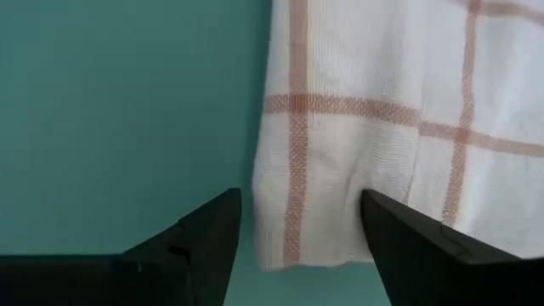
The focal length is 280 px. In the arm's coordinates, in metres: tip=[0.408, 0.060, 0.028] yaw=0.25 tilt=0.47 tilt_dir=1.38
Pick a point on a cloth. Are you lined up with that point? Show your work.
Cloth: at (403, 114)
Where the gripper would land: (300, 200)
Error right in the picture ≈ 0.038 m
Error up in the picture ≈ 0.034 m
Picture right, in the arm's axes = (cos(yaw), sin(yaw)) = (cos(0.25), sin(0.25)) = (0.969, 0.247)
Picture up, in the arm's axes = (-sin(yaw), cos(yaw)) = (-0.247, 0.969)
Move = error right × picture right + error up × picture up = 0.038 × (0.969, 0.247) + 0.034 × (-0.247, 0.969) = (0.028, 0.042) m
Target = tip + move = (0.408, 0.060) + (0.028, 0.042) = (0.436, 0.102) m
Distance to move = √(0.028² + 0.042²) = 0.050 m
Lined up (within 0.02 m)? 0.050 ≥ 0.02, so no
